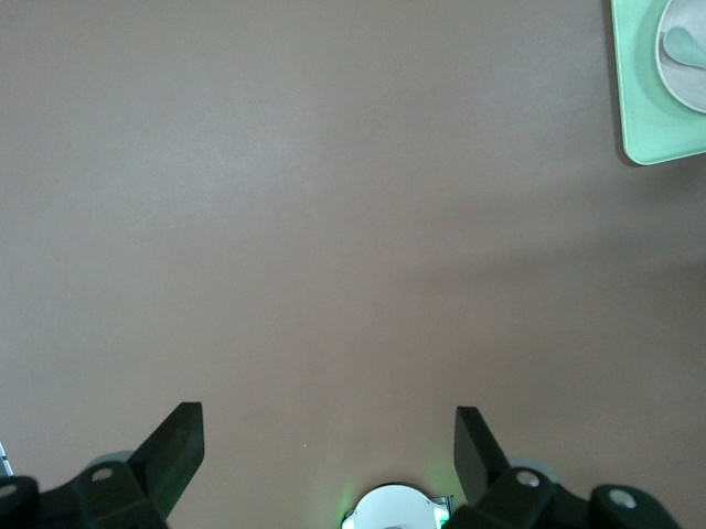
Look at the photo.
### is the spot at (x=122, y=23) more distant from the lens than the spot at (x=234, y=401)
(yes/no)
No

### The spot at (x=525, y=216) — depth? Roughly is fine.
0.63 m

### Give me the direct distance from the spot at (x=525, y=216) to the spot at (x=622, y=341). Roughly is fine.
0.26 m

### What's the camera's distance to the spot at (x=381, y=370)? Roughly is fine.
0.69 m

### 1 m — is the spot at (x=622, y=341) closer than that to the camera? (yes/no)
Yes

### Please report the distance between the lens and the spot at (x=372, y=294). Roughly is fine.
0.66 m

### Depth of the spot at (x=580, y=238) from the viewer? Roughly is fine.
0.64 m

